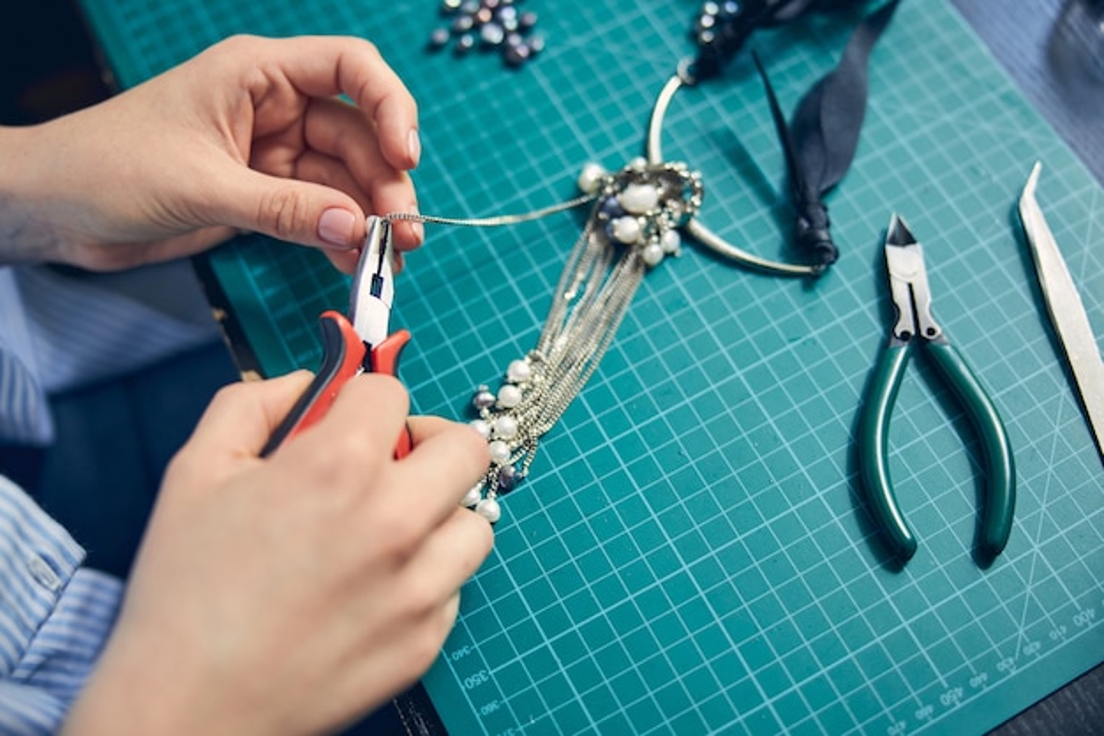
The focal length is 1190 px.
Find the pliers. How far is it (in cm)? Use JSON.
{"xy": [956, 380], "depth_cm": 36.1}
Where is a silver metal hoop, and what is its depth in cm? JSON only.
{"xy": [695, 223], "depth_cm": 39.3}
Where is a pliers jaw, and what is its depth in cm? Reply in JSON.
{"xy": [372, 285], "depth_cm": 33.7}
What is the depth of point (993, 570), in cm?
34.6
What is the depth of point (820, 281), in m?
0.386
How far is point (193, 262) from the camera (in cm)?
39.5
